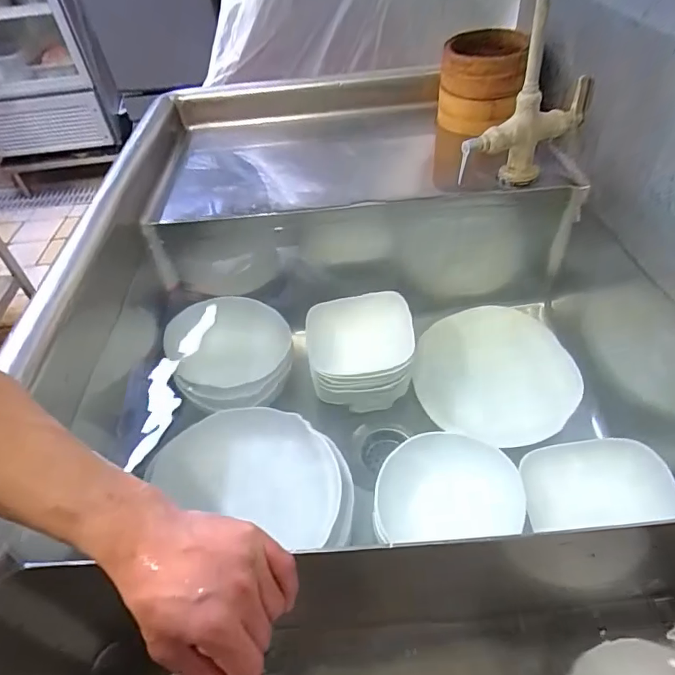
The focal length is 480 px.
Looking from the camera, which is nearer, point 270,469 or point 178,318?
point 270,469

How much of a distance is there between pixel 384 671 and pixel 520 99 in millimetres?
670

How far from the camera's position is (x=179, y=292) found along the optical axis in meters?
0.68

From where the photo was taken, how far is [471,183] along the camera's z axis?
0.67 m

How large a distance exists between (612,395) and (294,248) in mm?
475

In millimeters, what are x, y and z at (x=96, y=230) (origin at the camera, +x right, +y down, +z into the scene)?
(-322, -143, 638)

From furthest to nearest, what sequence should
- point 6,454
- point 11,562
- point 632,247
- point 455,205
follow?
point 455,205 > point 632,247 > point 11,562 > point 6,454

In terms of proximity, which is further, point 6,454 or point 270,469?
point 270,469

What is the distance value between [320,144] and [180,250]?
1.210 ft

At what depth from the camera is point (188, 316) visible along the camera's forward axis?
66.6 centimetres

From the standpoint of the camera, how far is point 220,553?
30.6 centimetres

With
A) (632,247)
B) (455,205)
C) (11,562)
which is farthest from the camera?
(455,205)

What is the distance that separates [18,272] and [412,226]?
5.147 feet

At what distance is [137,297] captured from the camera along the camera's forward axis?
0.67 meters

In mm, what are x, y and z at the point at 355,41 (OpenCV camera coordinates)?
(36, -590, 951)

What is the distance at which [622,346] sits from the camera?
2.089 feet

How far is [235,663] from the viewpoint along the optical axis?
0.28 m

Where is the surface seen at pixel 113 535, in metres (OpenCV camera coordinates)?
(-0.138, 0.122, 0.294)

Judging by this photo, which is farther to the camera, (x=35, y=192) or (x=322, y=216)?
(x=35, y=192)

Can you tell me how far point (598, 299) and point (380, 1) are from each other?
66.7 centimetres

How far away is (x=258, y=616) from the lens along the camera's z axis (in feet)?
0.96

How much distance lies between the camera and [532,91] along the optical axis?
1.926 ft

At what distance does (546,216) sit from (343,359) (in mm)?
356
